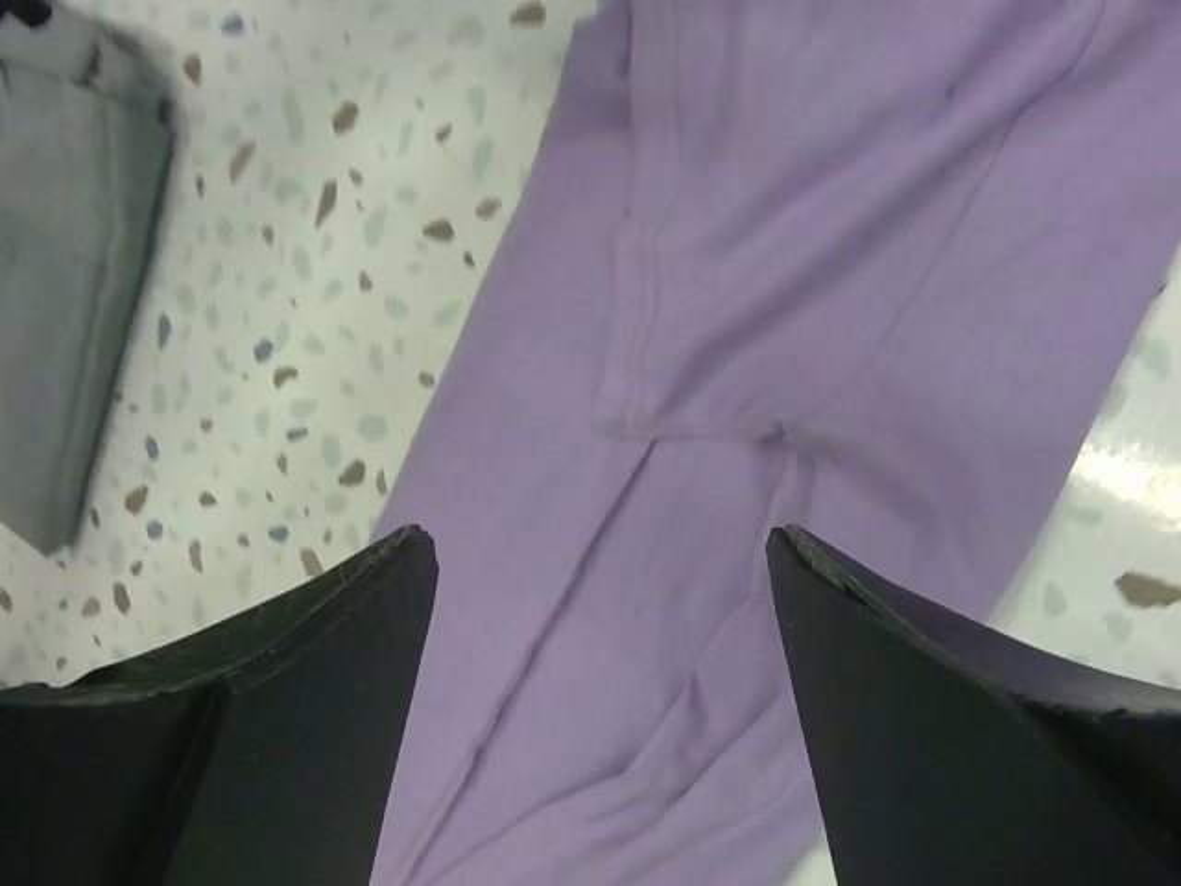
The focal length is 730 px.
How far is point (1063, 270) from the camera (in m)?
0.25
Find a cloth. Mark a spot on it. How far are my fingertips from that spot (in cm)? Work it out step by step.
Where the fingertips would meet: at (598, 541), depth ~ 14.9 cm
Cloth: at (825, 275), depth ~ 28.0 cm
Forward = object depth - fingertip depth = 28.0 - 14.9 = 13.1 cm
Right of the fingertips ~ 8.7 cm
Down from the fingertips ~ -8.7 cm
Distance = sqrt(forward**2 + right**2 + down**2) = sqrt(13.1**2 + 8.7**2 + (-8.7)**2) = 18.0 cm
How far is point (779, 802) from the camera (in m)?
0.28
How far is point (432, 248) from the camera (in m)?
0.36
